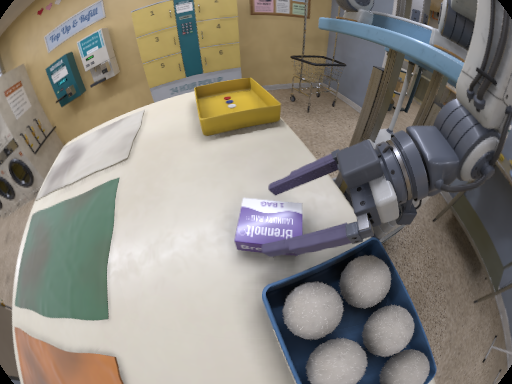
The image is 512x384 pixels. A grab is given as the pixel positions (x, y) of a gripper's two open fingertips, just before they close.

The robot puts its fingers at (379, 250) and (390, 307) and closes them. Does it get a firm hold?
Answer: No

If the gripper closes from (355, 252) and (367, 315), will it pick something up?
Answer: Yes

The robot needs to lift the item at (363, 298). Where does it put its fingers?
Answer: [[358, 252], [366, 314]]

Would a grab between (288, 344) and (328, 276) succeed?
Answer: Yes

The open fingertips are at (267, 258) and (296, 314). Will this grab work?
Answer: No

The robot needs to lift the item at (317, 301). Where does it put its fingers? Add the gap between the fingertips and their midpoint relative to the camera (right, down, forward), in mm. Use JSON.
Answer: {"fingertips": [[306, 275], [315, 348]], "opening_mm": 84, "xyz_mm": [58, 126, 162]}

